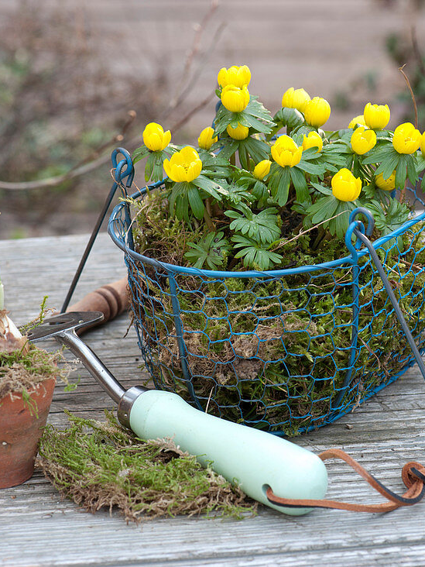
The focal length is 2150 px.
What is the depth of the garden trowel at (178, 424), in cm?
146.9
